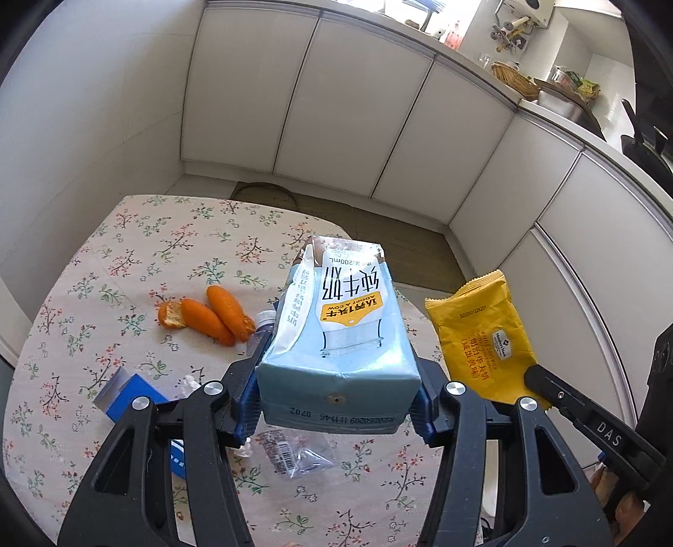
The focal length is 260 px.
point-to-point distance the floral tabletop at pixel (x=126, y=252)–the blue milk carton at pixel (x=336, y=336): 37.8 cm
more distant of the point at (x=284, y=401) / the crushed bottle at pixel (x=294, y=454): the crushed bottle at pixel (x=294, y=454)
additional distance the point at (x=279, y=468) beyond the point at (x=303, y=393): 9.8 cm
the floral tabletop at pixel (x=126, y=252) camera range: 29.3 cm
